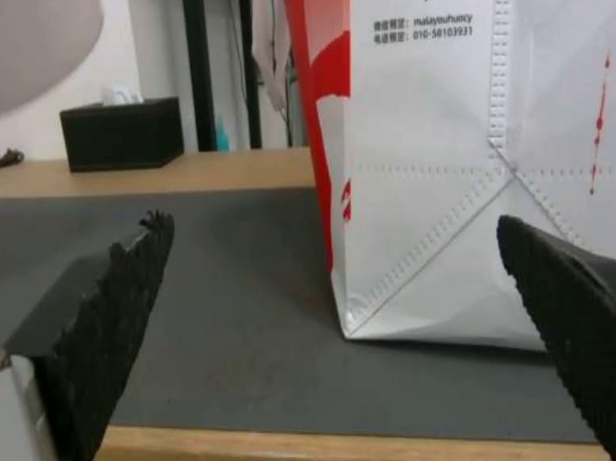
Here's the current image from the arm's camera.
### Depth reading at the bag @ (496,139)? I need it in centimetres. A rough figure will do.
25 centimeters

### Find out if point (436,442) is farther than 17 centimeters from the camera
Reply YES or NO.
YES

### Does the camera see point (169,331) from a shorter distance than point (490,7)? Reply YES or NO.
NO

